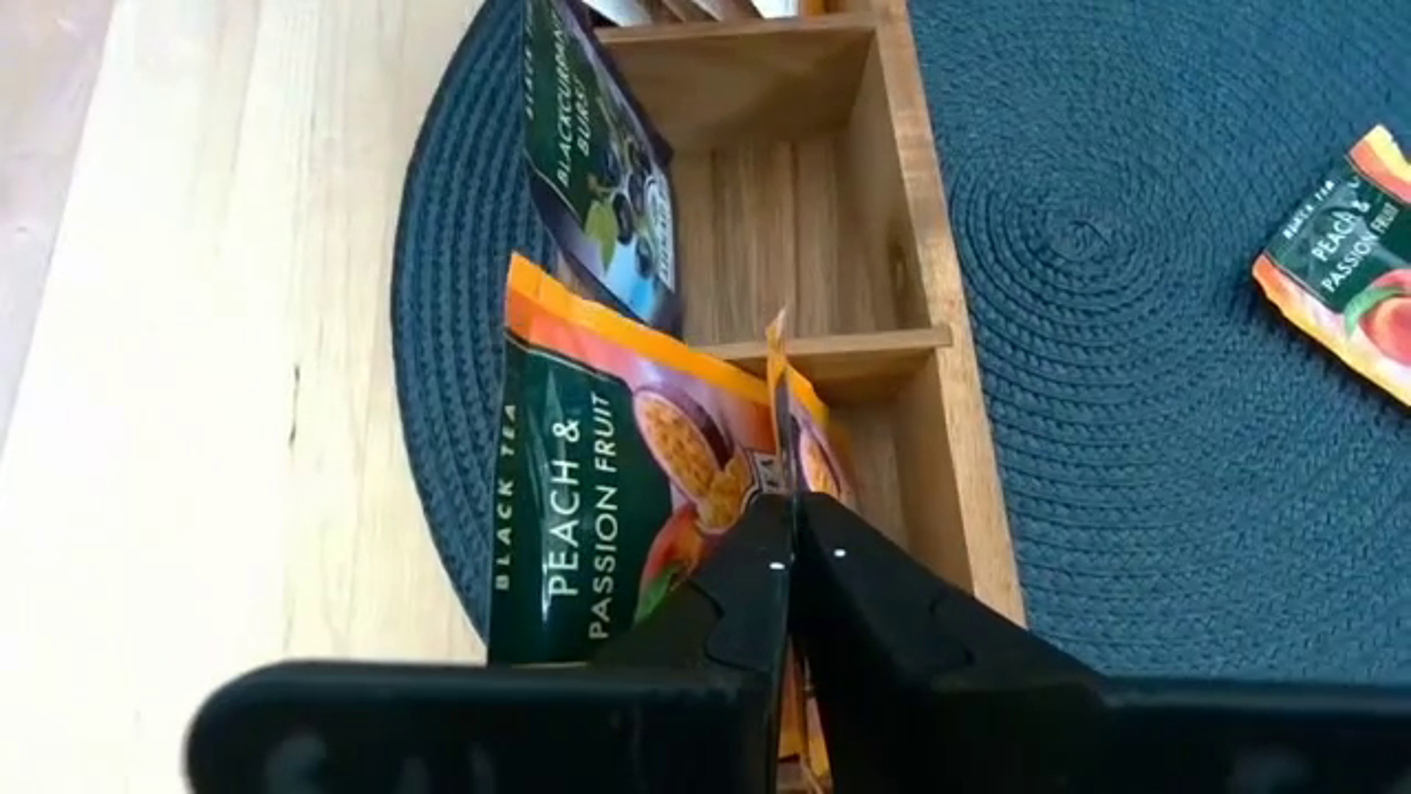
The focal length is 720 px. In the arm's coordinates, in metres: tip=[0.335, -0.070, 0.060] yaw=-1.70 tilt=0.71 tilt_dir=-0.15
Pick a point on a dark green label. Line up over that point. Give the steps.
Dark green label: pixel (580, 481)
Where the gripper would land: (752, 578)
Gap right in the image ≈ -0.029 m
Gap up in the image ≈ 0.004 m
Image right, in the arm's axes = (cos(yaw), sin(yaw)) = (cos(-1.70), sin(-1.70)) = (-0.129, -0.992)
Image up, in the arm's axes = (-sin(yaw), cos(yaw)) = (0.992, -0.129)
Move = gap right × image right + gap up × image up = -0.029 × (-0.129, -0.992) + 0.004 × (0.992, -0.129) = (0.008, 0.028) m
New position = tip + move = (0.335, -0.070) + (0.008, 0.028) = (0.343, -0.042) m
Length of the move = √(0.008² + 0.028²) = 0.029 m
Lined up before the move (within 0.02 m)? 0.029 ≥ 0.02, so no
